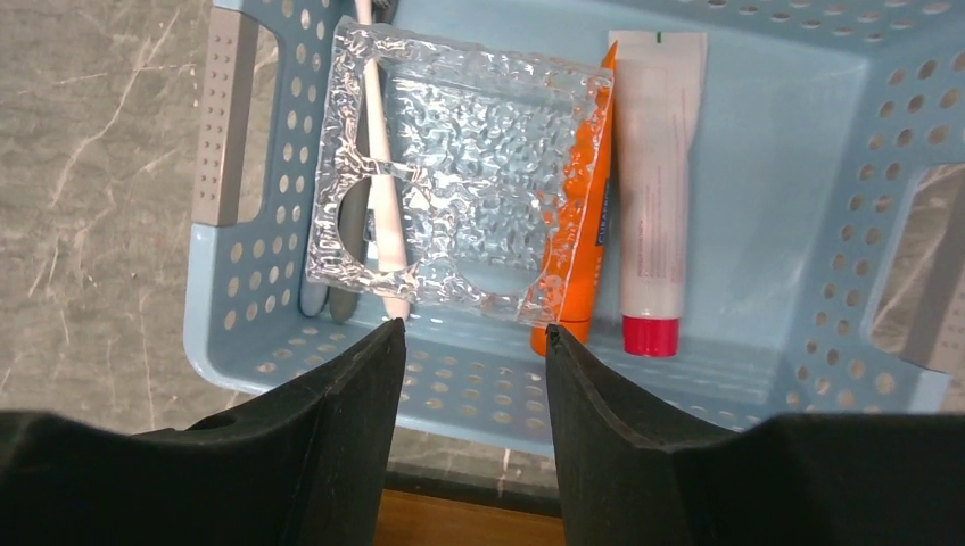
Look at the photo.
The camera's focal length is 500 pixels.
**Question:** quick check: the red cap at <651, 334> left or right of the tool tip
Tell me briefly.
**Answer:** Looks like right.

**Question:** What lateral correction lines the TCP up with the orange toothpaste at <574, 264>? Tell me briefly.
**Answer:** Just about 4.5 centimetres to the right.

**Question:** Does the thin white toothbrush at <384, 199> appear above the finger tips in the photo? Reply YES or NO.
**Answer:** YES.

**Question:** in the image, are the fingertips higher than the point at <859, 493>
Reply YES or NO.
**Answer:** YES.

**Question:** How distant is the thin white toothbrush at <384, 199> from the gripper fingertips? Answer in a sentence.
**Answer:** I estimate 12.7 centimetres.

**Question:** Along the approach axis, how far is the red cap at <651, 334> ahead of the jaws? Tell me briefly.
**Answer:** Approximately 5.0 centimetres.

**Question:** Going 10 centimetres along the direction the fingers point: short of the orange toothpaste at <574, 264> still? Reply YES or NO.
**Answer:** NO

